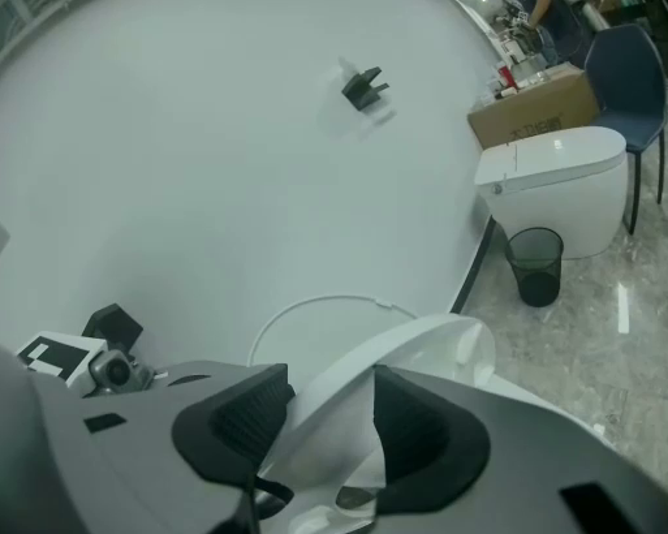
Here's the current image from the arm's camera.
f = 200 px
**Question:** Out of pixel (391, 240) and pixel (482, 248), which is closer in?
**Answer:** pixel (391, 240)

**Question:** What's the distance from my viewpoint to pixel (456, 137)?
**Answer:** approx. 895 mm

**Question:** How far is pixel (240, 179) away from pixel (391, 240)?
**Answer:** approx. 522 mm

**Question:** Determine whether pixel (490, 258) or pixel (421, 197) is closer to the camera.
**Answer:** pixel (421, 197)

**Question:** Using depth, how far is pixel (421, 197) from pixel (490, 258)?
**Answer:** approx. 641 mm

**Question:** Depth reading at pixel (395, 176)?
**Answer:** approx. 692 mm

